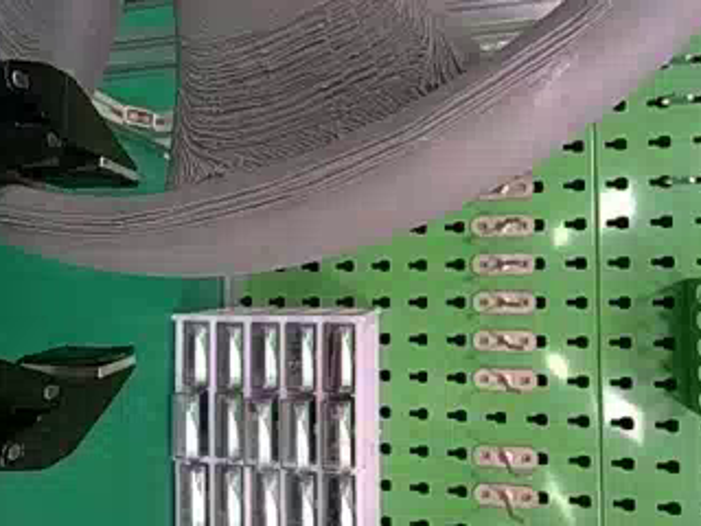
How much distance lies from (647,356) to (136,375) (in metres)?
0.593

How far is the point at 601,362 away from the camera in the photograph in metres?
0.594

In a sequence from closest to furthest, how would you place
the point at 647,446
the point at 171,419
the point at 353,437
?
the point at 353,437
the point at 171,419
the point at 647,446

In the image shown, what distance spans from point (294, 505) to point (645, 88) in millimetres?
648

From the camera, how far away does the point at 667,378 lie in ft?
1.909

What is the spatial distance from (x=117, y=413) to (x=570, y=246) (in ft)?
1.818

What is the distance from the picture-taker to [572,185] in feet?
2.027

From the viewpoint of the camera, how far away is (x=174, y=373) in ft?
1.778

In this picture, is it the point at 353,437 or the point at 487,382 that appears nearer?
the point at 353,437

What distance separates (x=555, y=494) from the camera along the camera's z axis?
1.961 ft

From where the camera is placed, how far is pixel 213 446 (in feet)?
1.700

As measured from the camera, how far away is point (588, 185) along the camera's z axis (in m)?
0.606

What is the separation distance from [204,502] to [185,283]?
0.829 feet

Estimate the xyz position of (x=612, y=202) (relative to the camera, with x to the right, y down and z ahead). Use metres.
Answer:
(0.326, -0.075, 0.600)

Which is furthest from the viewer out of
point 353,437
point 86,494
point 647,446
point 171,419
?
point 647,446

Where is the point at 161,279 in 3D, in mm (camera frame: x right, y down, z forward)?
(-214, 18, 524)

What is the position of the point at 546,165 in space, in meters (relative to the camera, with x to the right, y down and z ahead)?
(0.252, -0.126, 0.618)

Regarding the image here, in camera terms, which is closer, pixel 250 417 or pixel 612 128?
pixel 250 417

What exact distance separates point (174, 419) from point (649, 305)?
0.581 m

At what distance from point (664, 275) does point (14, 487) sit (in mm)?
696

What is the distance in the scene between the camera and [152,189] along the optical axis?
20.17 inches

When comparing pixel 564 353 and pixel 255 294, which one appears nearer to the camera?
pixel 564 353

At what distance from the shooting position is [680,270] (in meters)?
0.584
